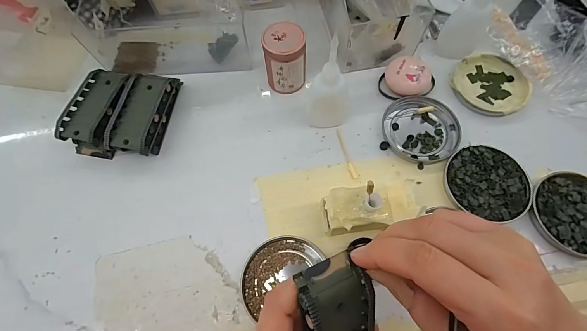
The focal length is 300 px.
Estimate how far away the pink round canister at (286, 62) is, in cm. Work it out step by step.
Edges: (283, 21), (283, 94)
True size ≈ 7.9 cm
Size in the image = 94 - 21 = 73 px
Distance = focal length · true size / size in the image = 300 · 7.9 / 73 = 32.5 cm
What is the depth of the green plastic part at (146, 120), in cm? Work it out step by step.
Edges: (157, 76), (131, 150)
True size ≈ 8.6 cm
Size in the image = √((157 - 131)² + (150 - 76)²) = 78 px
Distance = focal length · true size / size in the image = 300 · 8.6 / 78 = 33.1 cm
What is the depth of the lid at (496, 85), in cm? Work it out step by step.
Edges: (450, 85), (531, 85)
True size ≈ 9.3 cm
Size in the image = 531 - 450 = 81 px
Distance = focal length · true size / size in the image = 300 · 9.3 / 81 = 34.4 cm
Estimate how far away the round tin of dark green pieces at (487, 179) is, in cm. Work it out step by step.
Edges: (444, 183), (530, 183)
True size ≈ 8.4 cm
Size in the image = 530 - 444 = 86 px
Distance = focal length · true size / size in the image = 300 · 8.4 / 86 = 29.3 cm
